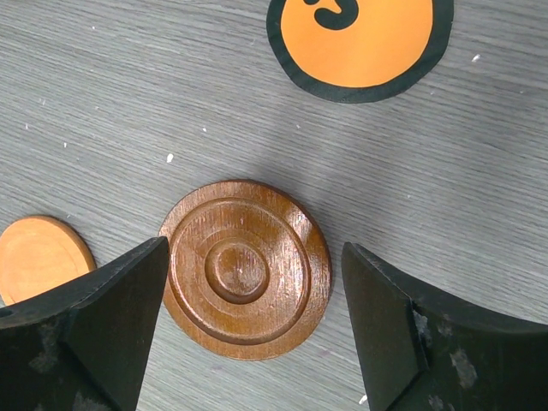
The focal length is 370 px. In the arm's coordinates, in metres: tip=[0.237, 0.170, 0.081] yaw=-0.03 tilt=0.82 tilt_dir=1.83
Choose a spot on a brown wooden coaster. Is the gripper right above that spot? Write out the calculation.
Brown wooden coaster: at (250, 276)
Spot straight below the gripper: (284, 226)
Error right in the picture ≈ -0.022 m
Error up in the picture ≈ -0.032 m
Picture right, in the arm's axes = (cos(yaw), sin(yaw)) = (cos(-0.03), sin(-0.03)) = (1.000, -0.030)
Picture up, in the arm's axes = (-sin(yaw), cos(yaw)) = (0.030, 1.000)
Move = error right × picture right + error up × picture up = -0.022 × (1.000, -0.030) + (-0.032) × (0.030, 1.000) = (-0.023, -0.031) m
Goal = tip + move = (0.237, 0.170) + (-0.023, -0.031) = (0.214, 0.139) m
Distance to move = √((-0.023)² + (-0.031)²) = 0.039 m
Lined up (within 0.02 m)? 0.039 ≥ 0.02, so no
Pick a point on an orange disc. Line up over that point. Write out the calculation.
Orange disc: at (44, 257)
Spot straight below the gripper: (284, 226)
Error right in the picture ≈ -0.177 m
Error up in the picture ≈ -0.032 m
Picture right, in the arm's axes = (cos(yaw), sin(yaw)) = (cos(-0.03), sin(-0.03)) = (1.000, -0.030)
Picture up, in the arm's axes = (-sin(yaw), cos(yaw)) = (0.030, 1.000)
Move = error right × picture right + error up × picture up = -0.177 × (1.000, -0.030) + (-0.032) × (0.030, 1.000) = (-0.178, -0.027) m
Goal = tip + move = (0.237, 0.170) + (-0.178, -0.027) = (0.059, 0.143) m
Distance to move = √((-0.178)² + (-0.027)²) = 0.180 m
Lined up to begin with (within 0.02 m)? 0.180 ≥ 0.02, so no
